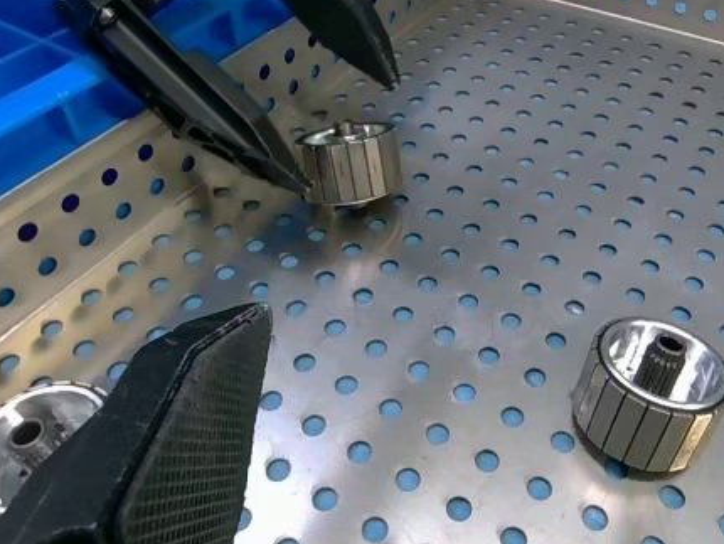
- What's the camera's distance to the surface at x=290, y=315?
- The distance from the camera to the surface at x=290, y=315 is 21.1 centimeters.
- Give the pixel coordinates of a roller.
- x=654, y=393
